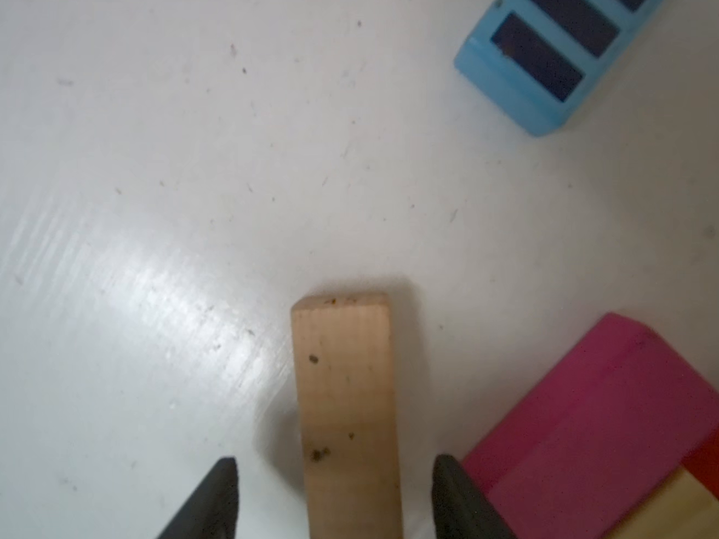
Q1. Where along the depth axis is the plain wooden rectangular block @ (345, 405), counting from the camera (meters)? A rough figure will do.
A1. 0.09

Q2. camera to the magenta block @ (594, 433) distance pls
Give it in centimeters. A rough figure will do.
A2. 10

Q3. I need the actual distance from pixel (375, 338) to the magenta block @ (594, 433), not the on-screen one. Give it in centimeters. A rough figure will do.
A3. 6

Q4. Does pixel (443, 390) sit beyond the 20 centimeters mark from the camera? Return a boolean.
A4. false

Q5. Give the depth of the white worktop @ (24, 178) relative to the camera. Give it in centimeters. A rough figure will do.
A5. 10

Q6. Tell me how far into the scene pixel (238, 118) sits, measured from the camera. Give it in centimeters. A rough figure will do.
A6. 10

